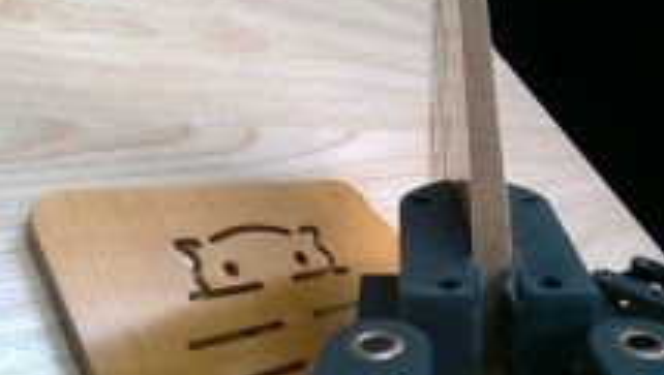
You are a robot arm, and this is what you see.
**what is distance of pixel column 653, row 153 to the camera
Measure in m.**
Estimated at 1.045 meters.

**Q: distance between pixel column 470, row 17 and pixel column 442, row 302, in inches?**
I'd say 1.8 inches.

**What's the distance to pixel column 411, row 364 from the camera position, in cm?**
6.8 centimeters, roughly.

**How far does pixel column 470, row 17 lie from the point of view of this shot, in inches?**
Roughly 3.9 inches from the viewpoint.

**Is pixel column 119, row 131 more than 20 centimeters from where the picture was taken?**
Yes

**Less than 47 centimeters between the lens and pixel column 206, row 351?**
Yes

